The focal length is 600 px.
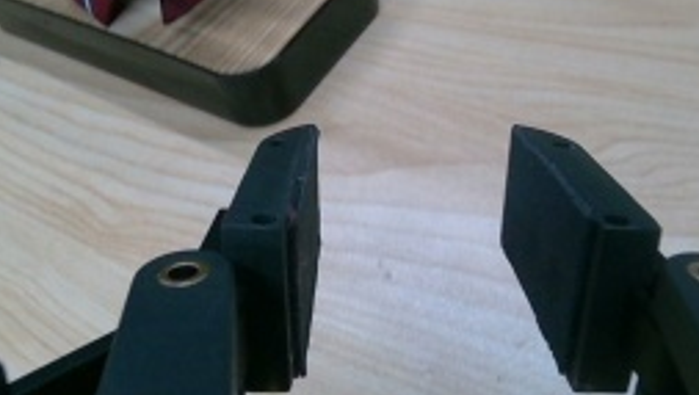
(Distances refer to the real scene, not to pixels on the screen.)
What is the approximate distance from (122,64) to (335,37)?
0.094 meters

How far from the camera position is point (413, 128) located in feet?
0.743

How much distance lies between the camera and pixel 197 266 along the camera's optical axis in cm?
7.4

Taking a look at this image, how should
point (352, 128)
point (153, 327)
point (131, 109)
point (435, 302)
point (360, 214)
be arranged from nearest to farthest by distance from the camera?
1. point (153, 327)
2. point (435, 302)
3. point (360, 214)
4. point (352, 128)
5. point (131, 109)

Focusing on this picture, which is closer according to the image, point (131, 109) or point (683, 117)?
point (683, 117)

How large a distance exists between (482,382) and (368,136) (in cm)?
9.9

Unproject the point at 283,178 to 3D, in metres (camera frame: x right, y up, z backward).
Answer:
(-0.010, 0.003, -0.087)

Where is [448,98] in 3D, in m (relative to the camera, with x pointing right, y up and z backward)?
(0.039, 0.039, -0.232)

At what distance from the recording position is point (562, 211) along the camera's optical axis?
0.273 feet

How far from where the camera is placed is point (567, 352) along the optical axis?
3.24 inches

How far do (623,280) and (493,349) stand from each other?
4.09 inches

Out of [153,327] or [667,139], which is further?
[667,139]

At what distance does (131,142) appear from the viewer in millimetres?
247

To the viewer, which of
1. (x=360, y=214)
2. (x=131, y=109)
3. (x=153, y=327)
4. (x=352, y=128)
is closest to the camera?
(x=153, y=327)

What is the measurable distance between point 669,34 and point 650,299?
198 mm

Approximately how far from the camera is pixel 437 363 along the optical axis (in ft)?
0.572

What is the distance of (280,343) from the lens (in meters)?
0.079

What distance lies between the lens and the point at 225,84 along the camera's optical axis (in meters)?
0.220

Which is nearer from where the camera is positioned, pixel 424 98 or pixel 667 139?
pixel 667 139

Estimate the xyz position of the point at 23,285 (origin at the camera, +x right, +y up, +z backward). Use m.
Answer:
(-0.115, -0.031, -0.215)

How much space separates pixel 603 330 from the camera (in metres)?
0.079

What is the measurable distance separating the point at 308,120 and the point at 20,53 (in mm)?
163

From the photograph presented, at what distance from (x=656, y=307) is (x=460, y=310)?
4.39 inches
